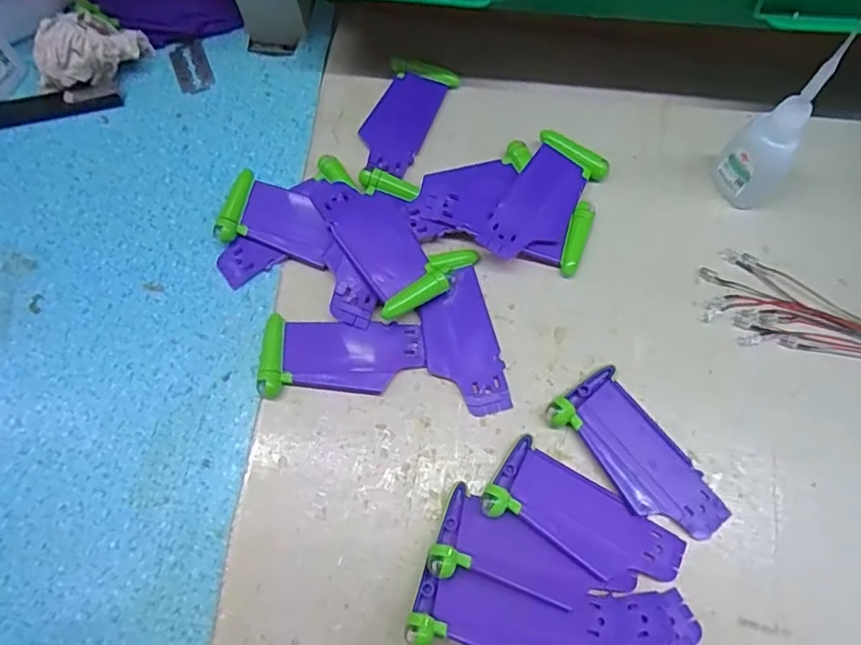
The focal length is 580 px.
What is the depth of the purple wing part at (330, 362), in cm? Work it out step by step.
Endpoints: (261, 351), (424, 366)
True size ~ 8.6 cm
Size in pixels = sqrt((424 - 261)**2 + (366 - 351)**2) = 164 px
Distance = focal length * true size / size in pixels = 580 * 8.6 / 164 = 30.4 cm
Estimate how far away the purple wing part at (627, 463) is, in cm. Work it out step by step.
Endpoints: (575, 386), (702, 540)
True size ~ 9.6 cm
Size in pixels = sqrt((702 - 575)**2 + (540 - 386)**2) = 200 px
Distance = focal length * true size / size in pixels = 580 * 9.6 / 200 = 27.8 cm
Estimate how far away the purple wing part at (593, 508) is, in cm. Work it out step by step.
Endpoints: (502, 464), (674, 579)
True size ~ 9.6 cm
Size in pixels = sqrt((674 - 502)**2 + (579 - 464)**2) = 207 px
Distance = focal length * true size / size in pixels = 580 * 9.6 / 207 = 26.9 cm
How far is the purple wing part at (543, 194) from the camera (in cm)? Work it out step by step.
Endpoints: (575, 141), (504, 259)
True size ~ 7.7 cm
Size in pixels = sqrt((575 - 504)**2 + (259 - 141)**2) = 138 px
Distance = focal length * true size / size in pixels = 580 * 7.7 / 138 = 32.4 cm
